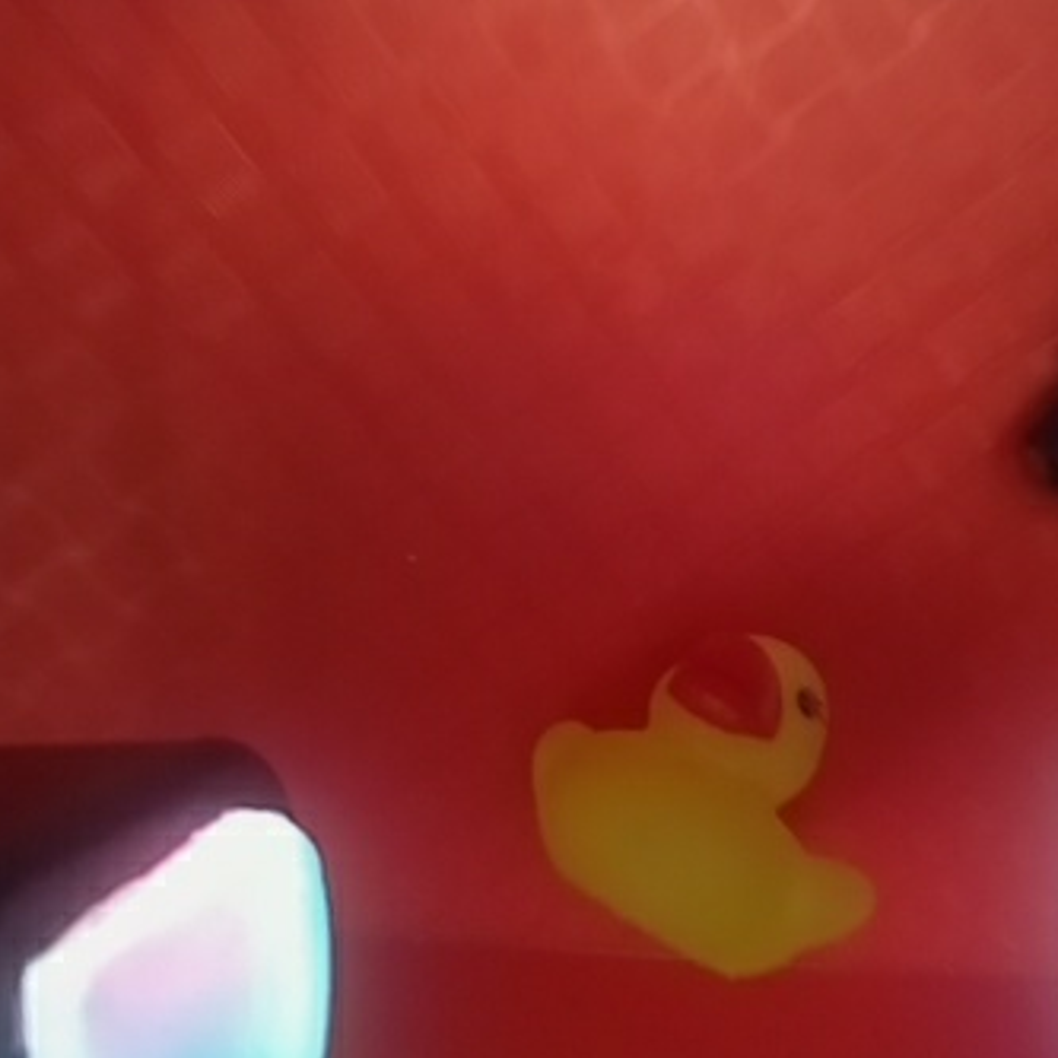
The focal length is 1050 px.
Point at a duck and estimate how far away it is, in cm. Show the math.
Location: (697, 811)
Endpoints: (664, 677), (735, 977)
Size in pixels = √((735 − 664)² + (977 − 677)²) = 308 px
True size ≈ 2.8 cm
Distance = focal length × true size ÷ size in pixels = 1050 × 2.8 ÷ 308 = 9.5 cm
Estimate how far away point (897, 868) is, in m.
0.121
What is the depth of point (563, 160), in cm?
9.9
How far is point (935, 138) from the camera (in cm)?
10.1
